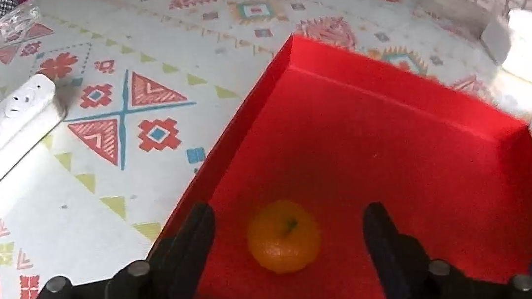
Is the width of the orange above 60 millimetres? nope
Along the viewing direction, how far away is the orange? 126 millimetres
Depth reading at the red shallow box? 238 millimetres
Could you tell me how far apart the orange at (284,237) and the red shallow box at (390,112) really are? 153 millimetres
